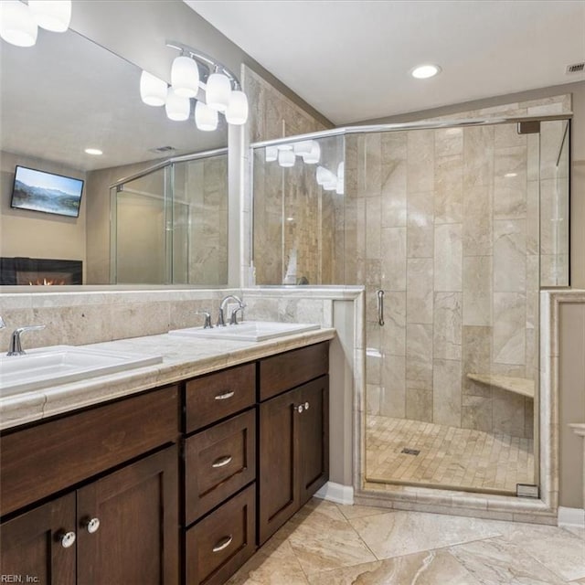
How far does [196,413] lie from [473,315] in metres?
2.45

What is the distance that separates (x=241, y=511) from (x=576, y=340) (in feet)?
5.64

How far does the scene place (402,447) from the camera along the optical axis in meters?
2.81

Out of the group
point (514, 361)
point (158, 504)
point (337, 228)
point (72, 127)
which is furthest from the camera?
point (514, 361)

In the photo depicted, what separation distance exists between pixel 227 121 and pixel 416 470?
223 cm

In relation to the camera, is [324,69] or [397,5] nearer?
[397,5]

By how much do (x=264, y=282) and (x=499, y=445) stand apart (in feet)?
5.98

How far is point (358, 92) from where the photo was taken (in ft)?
10.3

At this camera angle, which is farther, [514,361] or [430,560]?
[514,361]

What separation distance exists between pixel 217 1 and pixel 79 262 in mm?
1441

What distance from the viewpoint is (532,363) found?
2490mm

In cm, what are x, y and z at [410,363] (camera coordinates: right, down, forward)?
(91, 54, 332)

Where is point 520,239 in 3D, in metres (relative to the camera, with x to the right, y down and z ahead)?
(1.50, -0.35, 2.85)

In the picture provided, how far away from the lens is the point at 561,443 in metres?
2.10

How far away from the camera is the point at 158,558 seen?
1187 millimetres

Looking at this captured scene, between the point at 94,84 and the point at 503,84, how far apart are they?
2671 mm

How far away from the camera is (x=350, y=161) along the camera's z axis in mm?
2537

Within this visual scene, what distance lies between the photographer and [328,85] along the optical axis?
3016 mm

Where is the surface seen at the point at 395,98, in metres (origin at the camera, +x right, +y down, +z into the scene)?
(0.77, -1.46, 3.25)

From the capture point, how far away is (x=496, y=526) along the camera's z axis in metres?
2.05

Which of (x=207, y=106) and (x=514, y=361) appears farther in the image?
(x=514, y=361)

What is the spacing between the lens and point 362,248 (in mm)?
2666

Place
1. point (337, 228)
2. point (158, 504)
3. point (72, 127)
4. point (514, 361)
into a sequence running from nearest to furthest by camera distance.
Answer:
1. point (158, 504)
2. point (72, 127)
3. point (337, 228)
4. point (514, 361)
